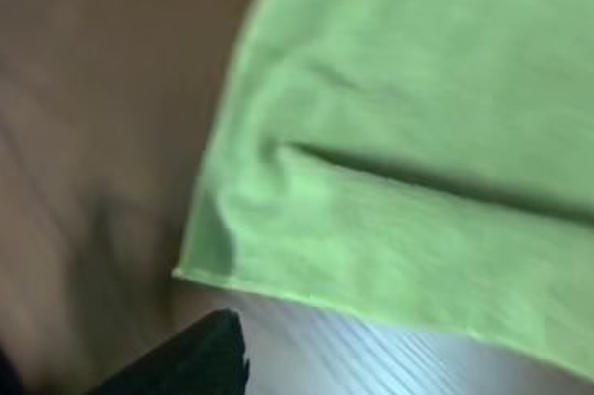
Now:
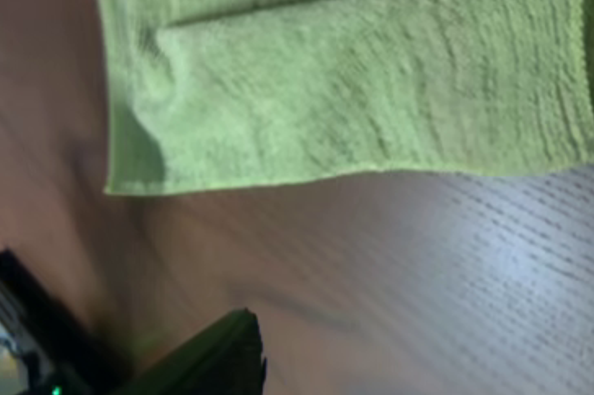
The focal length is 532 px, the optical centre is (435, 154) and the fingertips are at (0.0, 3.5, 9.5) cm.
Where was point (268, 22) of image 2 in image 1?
[432, 199]
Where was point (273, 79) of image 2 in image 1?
[415, 242]
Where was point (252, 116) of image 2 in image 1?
[366, 257]
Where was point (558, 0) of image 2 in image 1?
out of view
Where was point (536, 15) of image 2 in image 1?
out of view
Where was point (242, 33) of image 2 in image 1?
[396, 195]
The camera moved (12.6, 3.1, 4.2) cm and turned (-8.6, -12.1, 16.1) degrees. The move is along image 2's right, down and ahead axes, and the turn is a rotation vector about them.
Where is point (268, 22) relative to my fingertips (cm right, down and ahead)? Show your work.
Same point in image 1: (432, 199)
Lens distortion: small
Corrected for the turn = (432, 199) rotated by (8.6, 12.1, -16.1) degrees = (546, 103)
Parallax in x = 546 - 268 = 278 px
Pixels from centre = 546 - 435 = 111 px
Depth = (focal length * move right - pixels from centre * move ahead) / parallax = (532 * 12.6 - 111 * 4.2) / 278 = (6703.2 - 466.2) / 278 = 6237 / 278 = 22.4 cm
Right of the camera = (x - centre x) * depth / focal length = (268 - 435) * 22.4 / 532 = -7.0 cm
Down from the camera = (y - centre y) * depth / focal length = (22 - 154) * 22.4 / 532 = -5.6 cm
From the fingertips = (right, down, depth) - fingertips = (-7.0, -5.6, 22.4) - (0.0, 3.5, 9.5) = (-7.0, -9.1, 12.9) cm
Would the fingertips close on that exact spot? no
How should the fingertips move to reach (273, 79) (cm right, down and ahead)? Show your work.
Same point in image 1: (415, 242)
Lens distortion: small
Corrected for the turn = (415, 242) rotated by (8.6, 12.1, -16.1) degrees = (541, 149)
Parallax in x = 541 - 273 = 268 px
Pixels from centre = 541 - 435 = 106 px
Depth = (focal length * move right - pixels from centre * move ahead) / parallax = (532 * 12.6 - 106 * 4.2) / 268 = (6703.2 - 445.2) / 268 = 6258 / 268 = 23.4 cm
Right of the camera = (x - centre x) * depth / focal length = (273 - 435) * 23.4 / 532 = -7.1 cm
Down from the camera = (y - centre y) * depth / focal length = (79 - 154) * 23.4 / 532 = -3.3 cm
From the fingertips = (right, down, depth) - fingertips = (-7.1, -3.3, 23.4) - (0.0, 3.5, 9.5) = (-7.1, -6.8, 13.9) cm
Would the fingertips close on that exact spot? no
